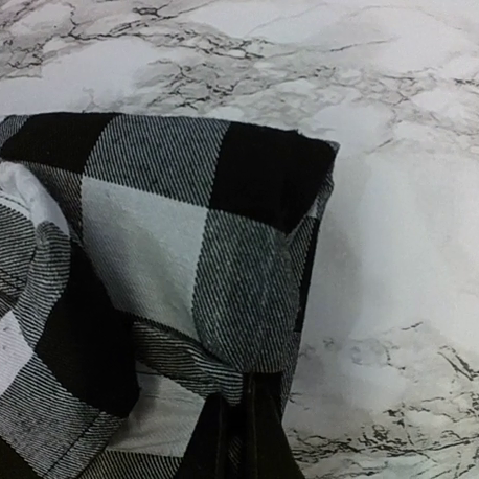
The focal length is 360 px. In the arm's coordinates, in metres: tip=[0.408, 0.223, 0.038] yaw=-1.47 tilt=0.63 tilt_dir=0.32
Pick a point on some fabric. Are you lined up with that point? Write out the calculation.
Fabric: pixel (109, 227)
Going straight down, the gripper lands at: (226, 407)
Offset right in the picture ≈ -0.032 m
Offset up in the picture ≈ 0.052 m
Picture right, in the arm's axes = (cos(yaw), sin(yaw)) = (cos(-1.47), sin(-1.47)) = (0.101, -0.995)
Picture up, in the arm's axes = (-sin(yaw), cos(yaw)) = (0.995, 0.101)
Move = offset right · picture right + offset up · picture up = -0.032 · (0.101, -0.995) + 0.052 · (0.995, 0.101) = (0.049, 0.037) m
Goal = tip + move = (0.408, 0.223) + (0.049, 0.037) = (0.457, 0.260) m
Length of the move = √(0.049² + 0.037²) = 0.061 m
Lined up (within 0.02 m)? 0.061 ≥ 0.02, so no
